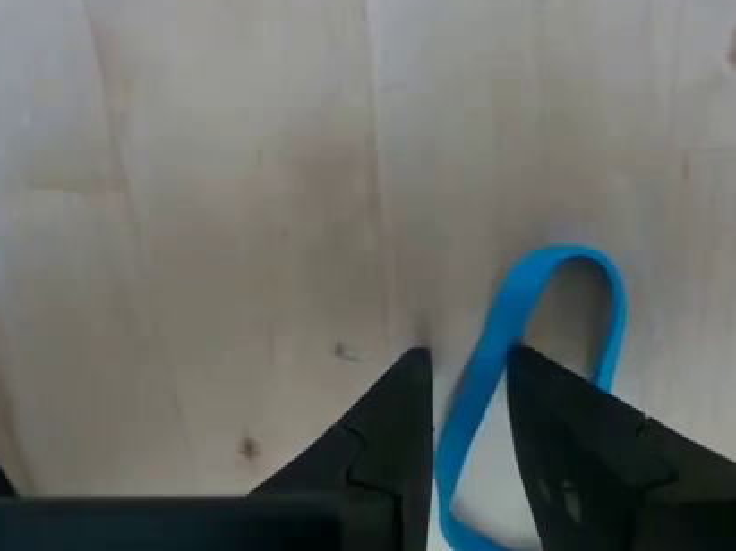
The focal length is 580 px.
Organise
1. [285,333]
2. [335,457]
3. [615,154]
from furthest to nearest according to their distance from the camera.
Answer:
[285,333] > [615,154] > [335,457]

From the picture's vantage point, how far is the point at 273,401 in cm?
11.7

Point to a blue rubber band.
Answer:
(552,285)

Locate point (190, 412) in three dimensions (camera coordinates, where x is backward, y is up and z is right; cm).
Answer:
(-12.3, -2.8, -3.6)

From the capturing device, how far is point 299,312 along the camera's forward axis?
108mm

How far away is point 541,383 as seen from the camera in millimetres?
85

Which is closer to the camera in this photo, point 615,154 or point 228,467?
point 615,154

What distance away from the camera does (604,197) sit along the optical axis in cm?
8.9

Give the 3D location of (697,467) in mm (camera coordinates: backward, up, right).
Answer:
(-59, -20, 35)

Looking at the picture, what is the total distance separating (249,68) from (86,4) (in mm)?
28

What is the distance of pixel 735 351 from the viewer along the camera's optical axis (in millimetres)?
94

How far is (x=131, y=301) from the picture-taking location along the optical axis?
115mm

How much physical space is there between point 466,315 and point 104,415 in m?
0.081

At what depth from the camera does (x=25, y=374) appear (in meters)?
0.128

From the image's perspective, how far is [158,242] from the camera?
10.9 centimetres

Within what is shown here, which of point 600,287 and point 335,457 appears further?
point 600,287

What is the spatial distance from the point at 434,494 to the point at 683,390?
2.05 inches
